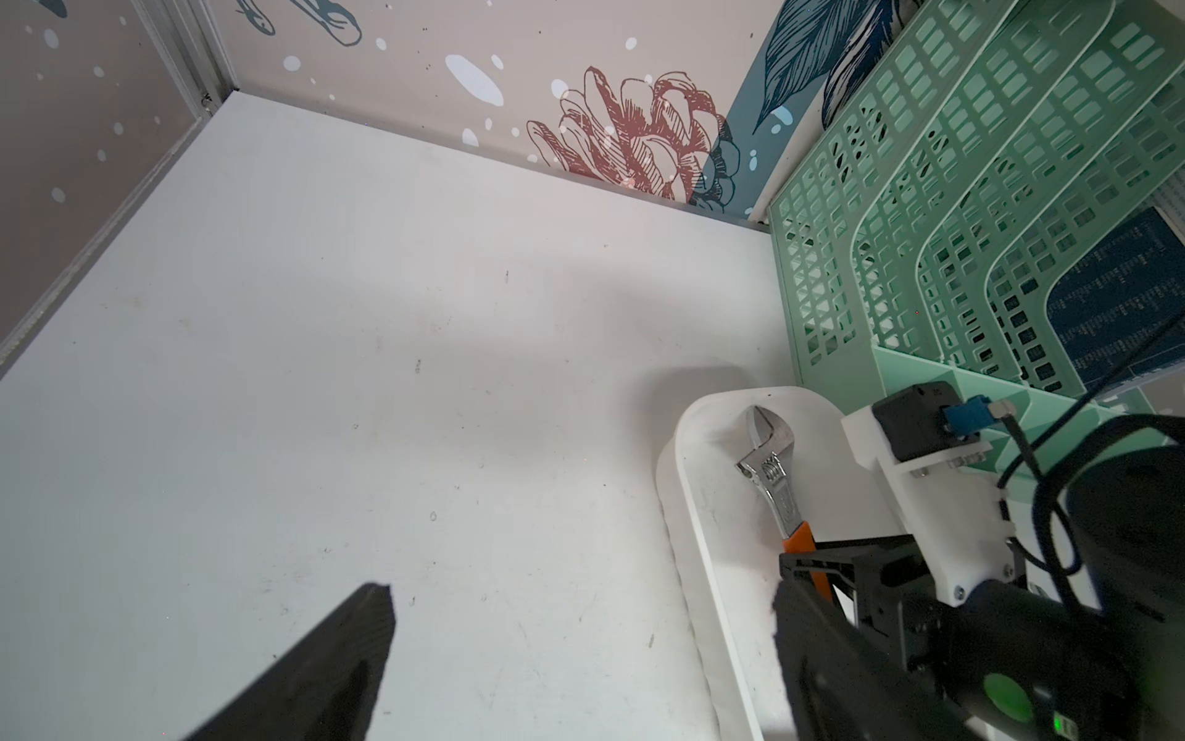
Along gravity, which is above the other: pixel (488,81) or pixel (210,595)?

Pixel (488,81)

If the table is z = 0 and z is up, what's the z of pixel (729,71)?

Approximately 5 inches

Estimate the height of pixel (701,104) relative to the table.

Approximately 3 inches

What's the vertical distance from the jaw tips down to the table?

Approximately 8 inches

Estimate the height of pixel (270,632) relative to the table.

Approximately 0 inches

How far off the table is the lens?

Approximately 12 inches

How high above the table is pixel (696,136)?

Approximately 2 inches

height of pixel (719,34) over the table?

Approximately 6 inches

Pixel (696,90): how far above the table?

Approximately 4 inches

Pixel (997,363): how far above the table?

Approximately 3 inches

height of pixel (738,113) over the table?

Approximately 3 inches

